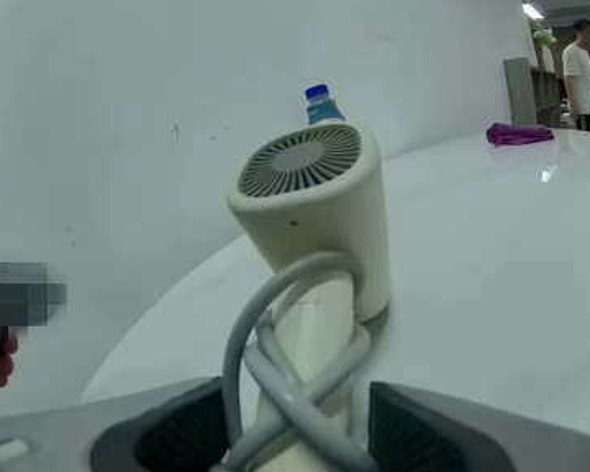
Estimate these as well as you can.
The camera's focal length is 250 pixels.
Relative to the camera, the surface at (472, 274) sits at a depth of 6.6 inches.
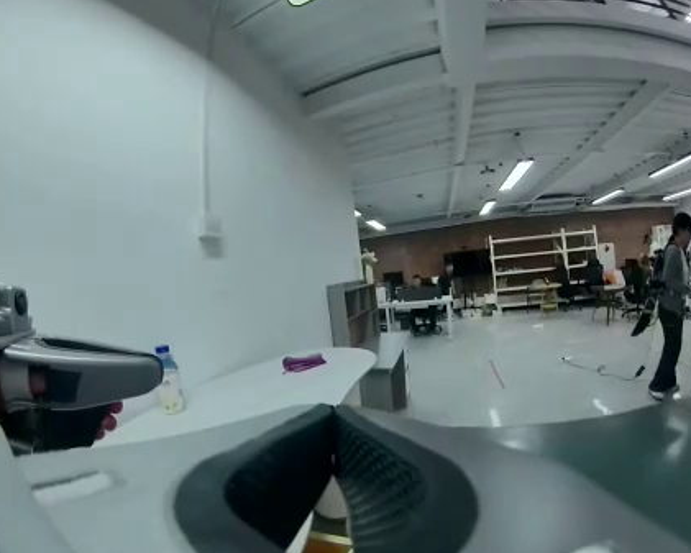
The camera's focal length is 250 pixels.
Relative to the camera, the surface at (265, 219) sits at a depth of 48.7 inches.
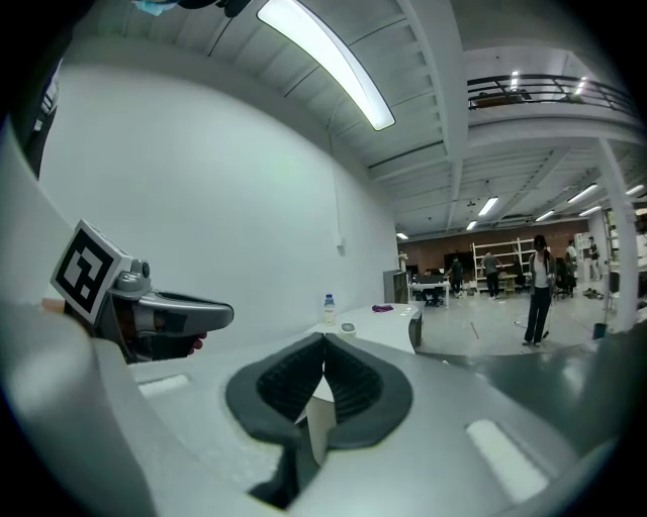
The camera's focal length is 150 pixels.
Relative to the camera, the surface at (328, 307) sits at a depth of 36.2 inches.
